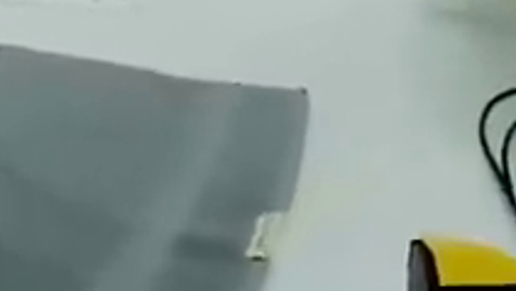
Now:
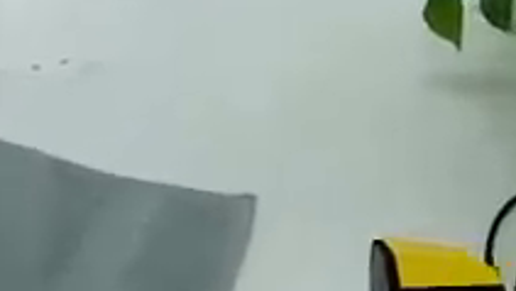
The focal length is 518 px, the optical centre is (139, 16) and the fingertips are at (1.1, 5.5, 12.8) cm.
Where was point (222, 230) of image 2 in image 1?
[286, 113]
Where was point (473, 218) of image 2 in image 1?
[466, 112]
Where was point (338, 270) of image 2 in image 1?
[374, 141]
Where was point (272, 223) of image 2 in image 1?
[322, 109]
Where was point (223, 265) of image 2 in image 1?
[293, 137]
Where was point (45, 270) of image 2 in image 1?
[155, 150]
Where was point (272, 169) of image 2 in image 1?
[314, 70]
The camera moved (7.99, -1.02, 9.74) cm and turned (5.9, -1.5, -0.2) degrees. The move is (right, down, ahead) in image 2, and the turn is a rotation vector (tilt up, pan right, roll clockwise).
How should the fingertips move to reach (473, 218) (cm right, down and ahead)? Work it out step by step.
Same point in image 1: (466, 112)
Lens distortion: too large to triangulate
Estimated depth ≈ 25.5 cm
Right of the camera ≈ 20.7 cm
Down from the camera ≈ 12.6 cm
Offset = (right, down, depth) - fingertips = (20.7, 12.6, 25.5) - (1.1, 5.5, 12.8) = (19.6, 7.1, 12.7) cm
Between the fingers? no
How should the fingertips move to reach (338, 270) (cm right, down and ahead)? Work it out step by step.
Same point in image 1: (374, 141)
Lens distortion: too large to triangulate
Estimated depth ≈ 25.1 cm
Right of the camera ≈ 11.2 cm
Down from the camera ≈ 14.3 cm
Offset = (right, down, depth) - fingertips = (11.2, 14.3, 25.1) - (1.1, 5.5, 12.8) = (10.1, 8.8, 12.3) cm
Between the fingers? no
